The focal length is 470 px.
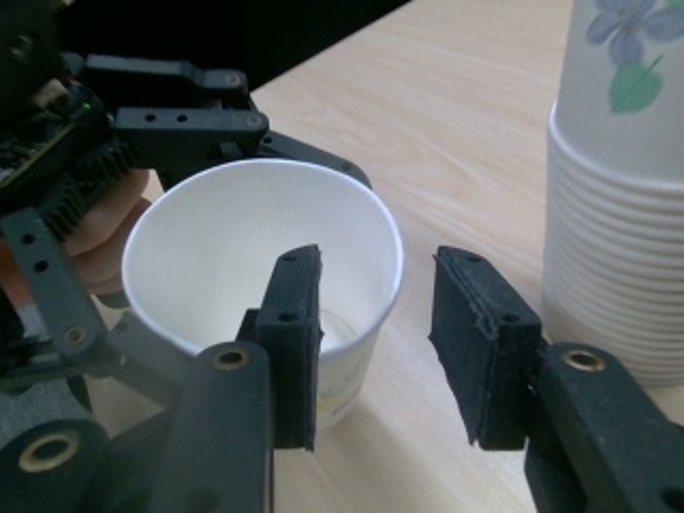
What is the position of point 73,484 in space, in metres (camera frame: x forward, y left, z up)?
(0.048, 0.028, -0.024)

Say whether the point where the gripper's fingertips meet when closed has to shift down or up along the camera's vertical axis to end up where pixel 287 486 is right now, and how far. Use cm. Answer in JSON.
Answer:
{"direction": "down", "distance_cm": 9.0}

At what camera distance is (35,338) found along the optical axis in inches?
4.61

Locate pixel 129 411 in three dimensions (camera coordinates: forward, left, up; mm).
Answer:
(245, 113, -82)

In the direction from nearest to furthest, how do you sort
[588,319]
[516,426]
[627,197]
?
[516,426] → [627,197] → [588,319]

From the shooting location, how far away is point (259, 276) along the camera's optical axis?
16.5cm

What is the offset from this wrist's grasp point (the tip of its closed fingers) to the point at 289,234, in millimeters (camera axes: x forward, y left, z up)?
(45, 25, 14)

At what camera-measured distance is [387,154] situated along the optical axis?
33.6 centimetres

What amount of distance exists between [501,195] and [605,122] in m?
0.156

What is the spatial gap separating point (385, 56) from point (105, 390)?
14.61 inches

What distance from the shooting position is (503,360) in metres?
0.073

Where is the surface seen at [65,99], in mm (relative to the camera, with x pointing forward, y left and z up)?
(140, 84, 48)

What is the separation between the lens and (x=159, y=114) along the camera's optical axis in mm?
153

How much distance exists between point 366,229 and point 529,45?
32.8cm

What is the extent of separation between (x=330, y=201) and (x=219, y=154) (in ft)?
0.150

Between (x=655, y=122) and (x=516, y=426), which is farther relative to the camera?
(x=655, y=122)

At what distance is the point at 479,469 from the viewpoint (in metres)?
0.178

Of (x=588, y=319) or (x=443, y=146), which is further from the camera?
(x=443, y=146)

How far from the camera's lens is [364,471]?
7.45 inches

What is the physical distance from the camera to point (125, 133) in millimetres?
149

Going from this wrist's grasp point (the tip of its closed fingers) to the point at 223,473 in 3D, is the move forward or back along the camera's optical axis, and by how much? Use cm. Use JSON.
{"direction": "back", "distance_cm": 6.6}

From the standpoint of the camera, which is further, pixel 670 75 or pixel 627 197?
pixel 627 197

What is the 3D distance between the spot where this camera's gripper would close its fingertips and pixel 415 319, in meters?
0.126

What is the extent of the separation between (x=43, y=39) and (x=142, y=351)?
92mm

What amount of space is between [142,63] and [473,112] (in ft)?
0.816

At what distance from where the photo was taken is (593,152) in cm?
12.9

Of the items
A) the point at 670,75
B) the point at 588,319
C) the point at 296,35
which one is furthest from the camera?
the point at 296,35
